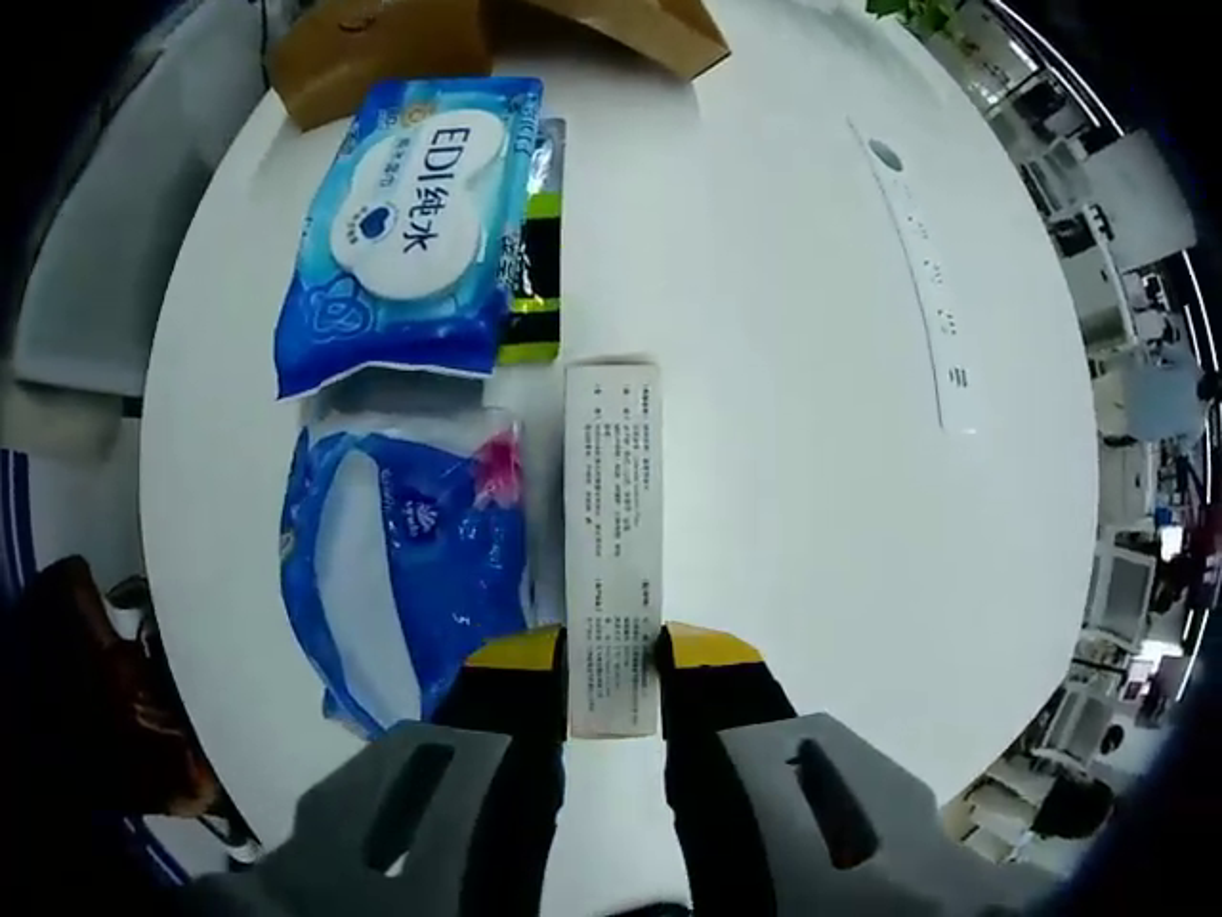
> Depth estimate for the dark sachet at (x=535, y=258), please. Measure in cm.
Estimated at 17.2cm.
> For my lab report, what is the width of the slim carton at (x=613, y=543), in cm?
Probably around 2.6cm.
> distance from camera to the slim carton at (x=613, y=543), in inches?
Close to 4.3in.
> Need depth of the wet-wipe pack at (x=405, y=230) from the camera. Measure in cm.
Close to 13.1cm.
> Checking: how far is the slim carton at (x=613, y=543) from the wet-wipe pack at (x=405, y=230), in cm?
Best guess: 14.5cm.
